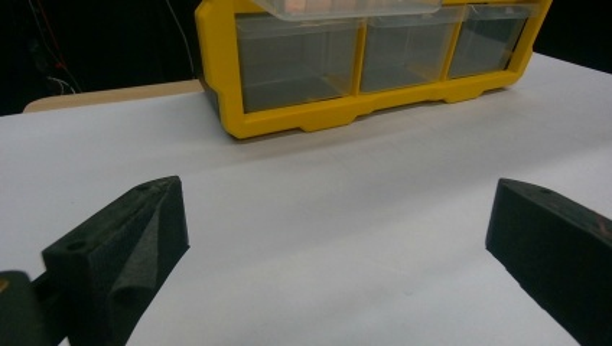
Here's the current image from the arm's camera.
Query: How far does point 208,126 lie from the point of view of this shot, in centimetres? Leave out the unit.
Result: 31.7
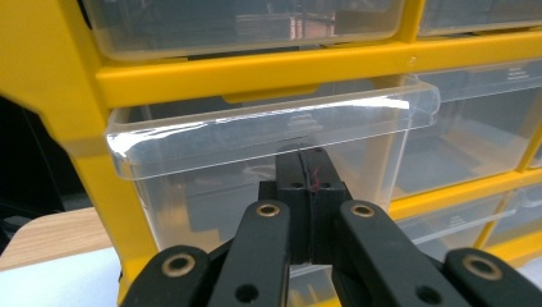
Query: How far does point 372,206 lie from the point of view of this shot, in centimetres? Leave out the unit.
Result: 7.6
